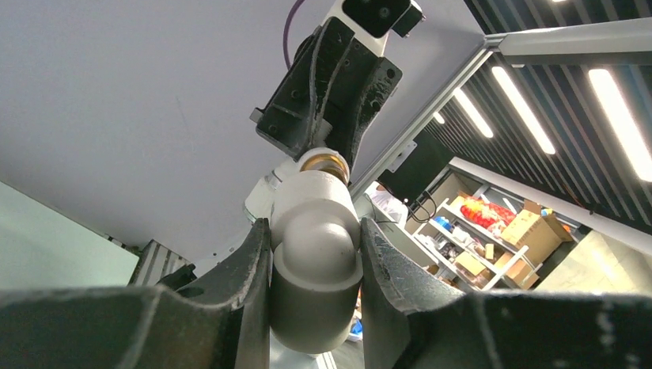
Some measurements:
**Question:** In terms of depth, which comes first from the camera: the point at [90, 137] or the point at [468, 157]?
**Answer:** The point at [90, 137] is closest.

**Question:** In terms of depth, which comes first from the camera: the point at [105, 176] or the point at [632, 258]?
**Answer:** The point at [105, 176] is closest.

**Question:** In terms of depth, which comes first from the camera: the point at [153, 165] or the point at [604, 137]?
**Answer:** The point at [153, 165] is closest.

**Question:** Now find how far the point at [604, 137] is from the point at [105, 176]. Use centimetres.
**Answer:** That's roughly 335.9 centimeters.

**Question:** In this picture, how far from the camera is the point at [364, 127]? Use centimetres.
**Answer:** Depth: 23.0 centimeters.

